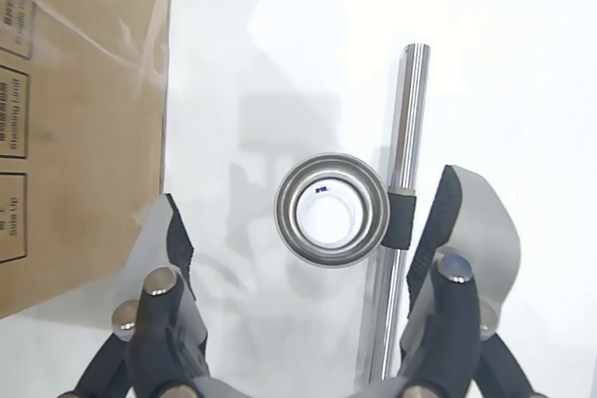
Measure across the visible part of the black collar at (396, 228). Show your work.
True size ≈ 3.5 cm
Endpoints: (394, 249), (402, 191)
Size in the image = √((402 − 394)² + (249 − 191)²) = 59 px
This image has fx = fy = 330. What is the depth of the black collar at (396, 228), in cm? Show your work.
Distance = focal length × true size ÷ size in the image = 330 × 3.5 ÷ 59 = 19.6 cm
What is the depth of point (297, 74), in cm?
22.0
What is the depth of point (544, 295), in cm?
20.3
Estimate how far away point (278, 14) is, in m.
0.22
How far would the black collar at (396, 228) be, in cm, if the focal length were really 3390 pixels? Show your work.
Distance = focal length × true size ÷ size in the image = 3390 × 3.5 ÷ 59 = 201.1 cm
